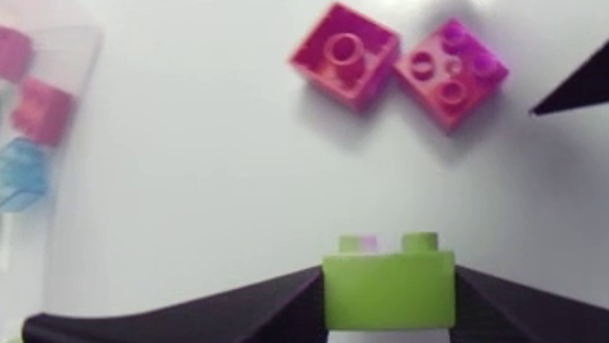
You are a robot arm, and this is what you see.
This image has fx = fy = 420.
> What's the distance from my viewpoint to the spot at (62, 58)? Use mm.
Approx. 222 mm.
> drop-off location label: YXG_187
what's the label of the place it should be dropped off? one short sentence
the drop-off label is YXG_187.
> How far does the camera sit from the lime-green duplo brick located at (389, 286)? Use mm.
Approx. 94 mm.
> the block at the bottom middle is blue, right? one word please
green
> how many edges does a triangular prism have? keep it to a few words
nine edges
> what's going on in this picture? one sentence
two pinkish-red toy bricks sit on a white surface, with a lime green brick between dark gripper parts at the bottom and a clear container holding more bricks at the left edge.
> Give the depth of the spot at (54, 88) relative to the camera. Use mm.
Approx. 198 mm.
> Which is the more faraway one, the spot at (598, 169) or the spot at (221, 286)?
The spot at (221, 286).
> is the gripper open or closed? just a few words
it looks open
